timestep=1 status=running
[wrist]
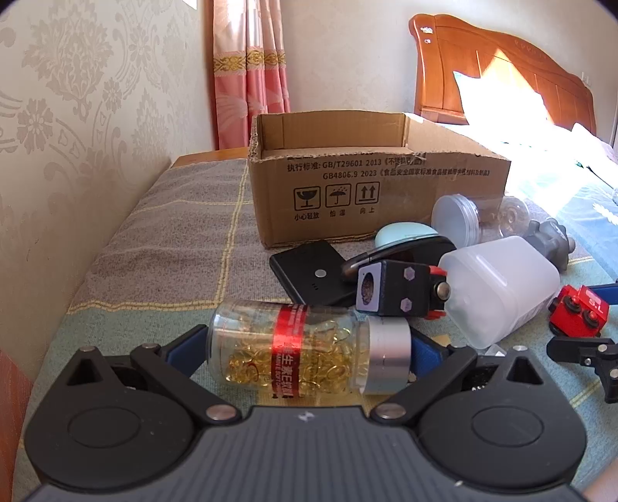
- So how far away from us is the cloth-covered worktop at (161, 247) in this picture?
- 23.3 cm
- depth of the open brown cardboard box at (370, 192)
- 21.8 cm
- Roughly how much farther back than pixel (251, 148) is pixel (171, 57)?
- 20.0 cm
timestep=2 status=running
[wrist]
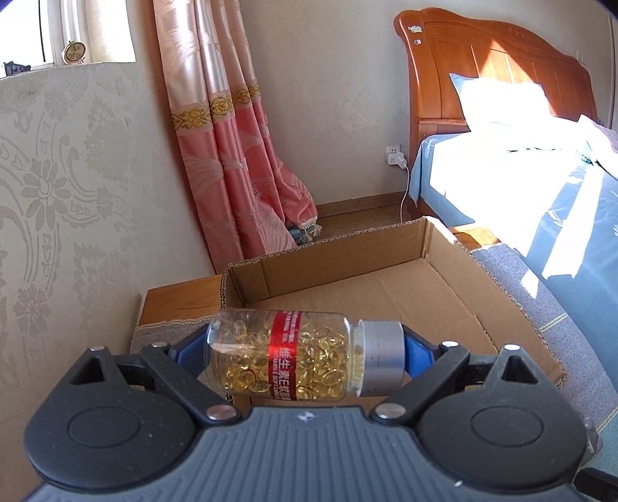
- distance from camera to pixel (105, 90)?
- 31.4 cm
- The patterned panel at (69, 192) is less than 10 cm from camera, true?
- no
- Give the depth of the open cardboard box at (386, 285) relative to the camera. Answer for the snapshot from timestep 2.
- 33.1 cm
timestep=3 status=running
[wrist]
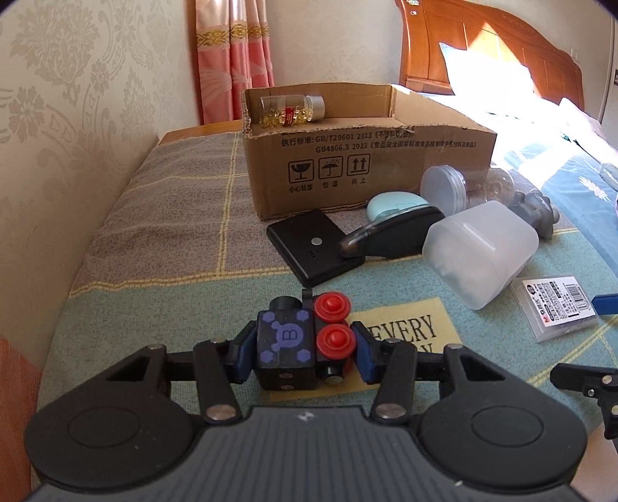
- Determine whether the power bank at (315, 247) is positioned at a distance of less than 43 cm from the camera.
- yes
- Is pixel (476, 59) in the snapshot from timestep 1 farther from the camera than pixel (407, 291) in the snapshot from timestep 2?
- yes
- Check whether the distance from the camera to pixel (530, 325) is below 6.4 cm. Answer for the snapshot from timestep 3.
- no
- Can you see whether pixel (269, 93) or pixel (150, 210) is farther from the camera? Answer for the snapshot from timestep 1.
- pixel (269, 93)
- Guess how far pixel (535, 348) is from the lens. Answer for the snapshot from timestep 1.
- 14.5 cm
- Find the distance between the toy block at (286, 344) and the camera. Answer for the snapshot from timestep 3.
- 12.5 cm
